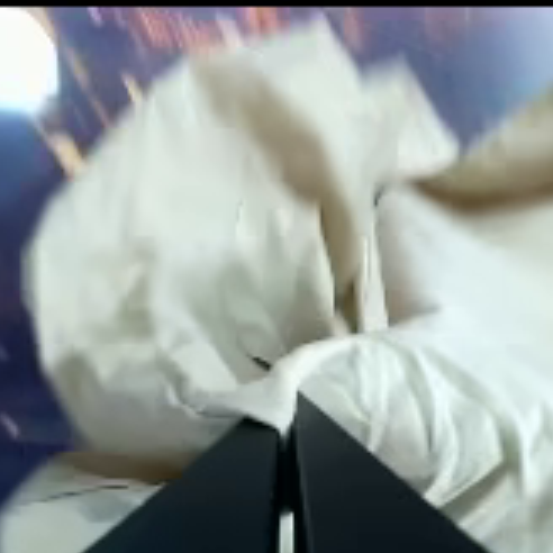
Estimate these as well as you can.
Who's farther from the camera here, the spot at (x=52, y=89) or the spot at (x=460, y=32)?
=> The spot at (x=460, y=32)
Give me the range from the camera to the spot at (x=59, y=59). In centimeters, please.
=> 34.3 centimeters
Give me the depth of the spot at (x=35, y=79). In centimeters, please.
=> 33.4 centimeters
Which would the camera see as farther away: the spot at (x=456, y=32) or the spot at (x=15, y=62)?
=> The spot at (x=456, y=32)
